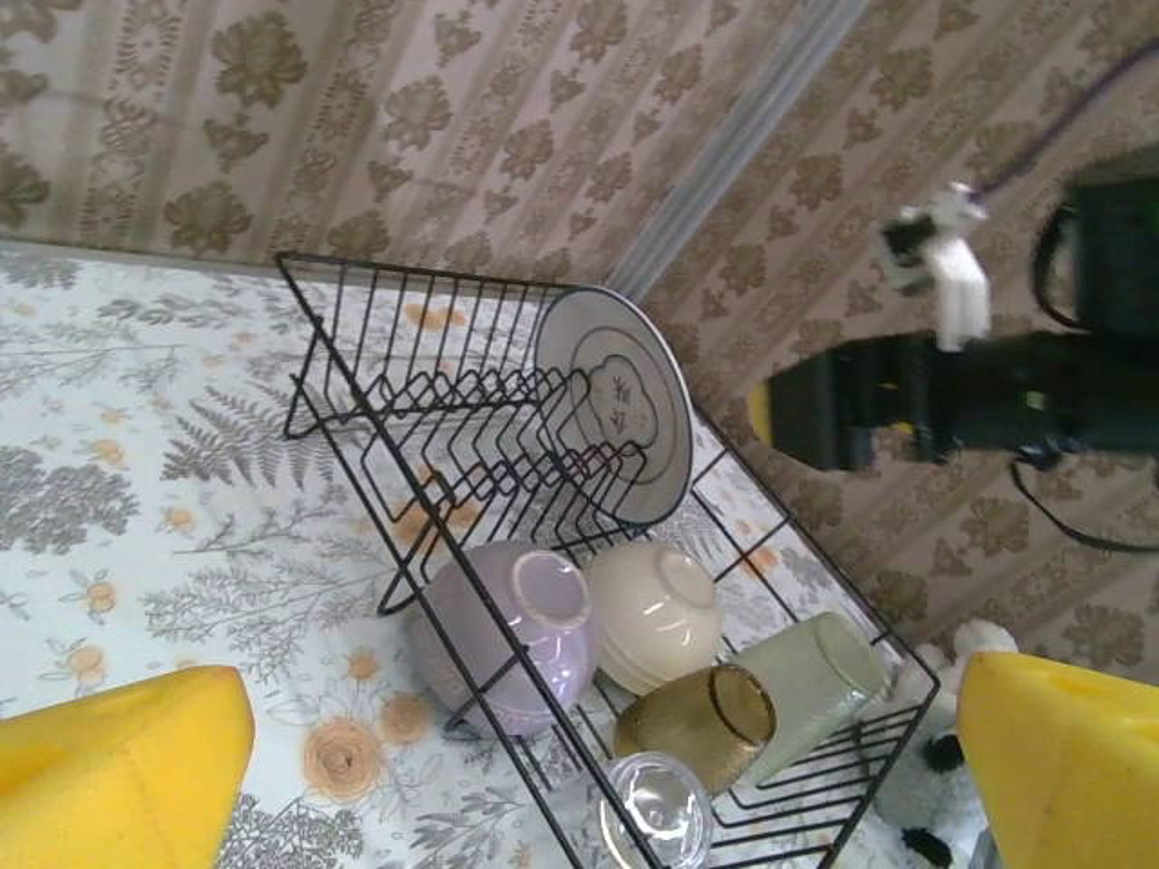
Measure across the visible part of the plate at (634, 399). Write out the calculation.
True size: about 19.3 cm
Opposite edges: (595, 288), (639, 524)
Size in pixels = sqrt((639 - 595)^2 + (524 - 288)^2) = 240 px
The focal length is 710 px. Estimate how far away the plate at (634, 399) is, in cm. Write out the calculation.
Depth = focal length * true size / size in pixels = 710 * 19.3 / 240 = 57.1 cm
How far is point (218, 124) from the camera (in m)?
0.518
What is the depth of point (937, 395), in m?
0.332
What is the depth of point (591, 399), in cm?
60.7
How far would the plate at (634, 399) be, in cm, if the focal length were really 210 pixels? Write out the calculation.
Depth = focal length * true size / size in pixels = 210 * 19.3 / 240 = 16.9 cm
